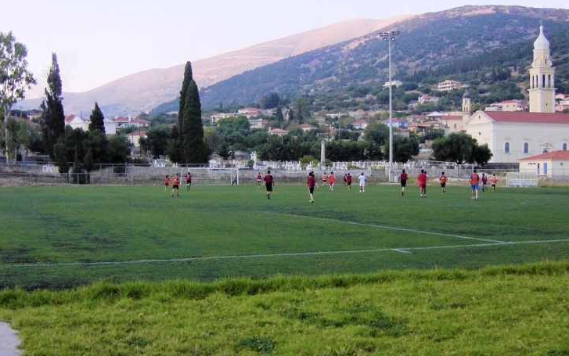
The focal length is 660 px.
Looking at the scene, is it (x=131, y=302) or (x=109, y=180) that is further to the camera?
(x=109, y=180)

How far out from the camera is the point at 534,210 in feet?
78.7

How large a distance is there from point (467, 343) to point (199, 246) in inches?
314

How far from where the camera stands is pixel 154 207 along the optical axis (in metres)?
26.1

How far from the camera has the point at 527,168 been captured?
76.7 meters

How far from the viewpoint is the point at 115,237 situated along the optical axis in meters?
14.7

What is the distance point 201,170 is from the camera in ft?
216

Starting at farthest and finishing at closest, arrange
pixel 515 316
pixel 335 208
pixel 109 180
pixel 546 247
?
pixel 109 180
pixel 335 208
pixel 546 247
pixel 515 316

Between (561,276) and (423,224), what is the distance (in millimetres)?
9193

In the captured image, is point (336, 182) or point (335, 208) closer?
point (335, 208)

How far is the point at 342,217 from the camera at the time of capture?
824 inches

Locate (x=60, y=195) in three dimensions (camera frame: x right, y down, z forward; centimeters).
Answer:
(-1268, 102, 3688)

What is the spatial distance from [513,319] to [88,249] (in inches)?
331

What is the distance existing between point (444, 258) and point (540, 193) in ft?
102

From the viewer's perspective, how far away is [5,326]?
20.4ft

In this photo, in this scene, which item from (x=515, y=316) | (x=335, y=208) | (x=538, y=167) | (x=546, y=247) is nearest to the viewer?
(x=515, y=316)

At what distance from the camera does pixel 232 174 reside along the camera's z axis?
63796mm

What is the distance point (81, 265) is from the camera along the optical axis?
33.8ft

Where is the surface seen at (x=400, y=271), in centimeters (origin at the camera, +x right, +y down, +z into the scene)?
(160, 130, 914)

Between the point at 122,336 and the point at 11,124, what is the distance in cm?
6280

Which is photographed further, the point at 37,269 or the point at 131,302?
the point at 37,269

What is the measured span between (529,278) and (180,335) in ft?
16.7

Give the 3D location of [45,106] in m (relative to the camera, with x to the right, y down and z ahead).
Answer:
(-25.42, -7.56, 68.93)
